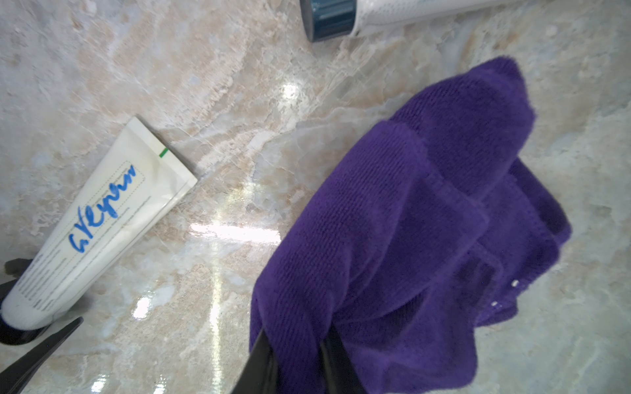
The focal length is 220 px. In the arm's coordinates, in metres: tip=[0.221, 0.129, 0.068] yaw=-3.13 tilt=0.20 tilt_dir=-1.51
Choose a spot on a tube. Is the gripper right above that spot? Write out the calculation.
Tube: at (139, 181)
Where the gripper would land: (306, 323)
Offset right in the image ~ -0.107 m
Offset up in the image ~ 0.045 m
Image right, in the arm's axes = (cos(yaw), sin(yaw)) = (cos(-3.13), sin(-3.13)) = (-1.000, -0.012)
Image up, in the arm's axes = (-sin(yaw), cos(yaw)) = (0.012, -1.000)
Move = offset right * image right + offset up * image up = -0.107 * (-1.000, -0.012) + 0.045 * (0.012, -1.000) = (0.108, -0.044) m
Target = tip + move = (0.221, 0.129) + (0.108, -0.044) = (0.329, 0.085) m
Distance to move = sqrt(0.108**2 + (-0.044)**2) = 0.117 m
Lined up (within 0.02 m)? 0.117 >= 0.02, so no
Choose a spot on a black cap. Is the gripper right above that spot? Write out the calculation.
Black cap: at (327, 15)
Where the gripper would land: (306, 323)
Offset right in the image ~ 0.008 m
Offset up in the image ~ 0.118 m
Image right, in the arm's axes = (cos(yaw), sin(yaw)) = (cos(-3.13), sin(-3.13)) = (-1.000, -0.012)
Image up, in the arm's axes = (-sin(yaw), cos(yaw)) = (0.012, -1.000)
Move = offset right * image right + offset up * image up = 0.008 * (-1.000, -0.012) + 0.118 * (0.012, -1.000) = (-0.007, -0.118) m
Target = tip + move = (0.221, 0.129) + (-0.007, -0.118) = (0.214, 0.011) m
Distance to move = sqrt((-0.007)**2 + (-0.118)**2) = 0.118 m
Lined up (within 0.02 m)? 0.118 >= 0.02, so no
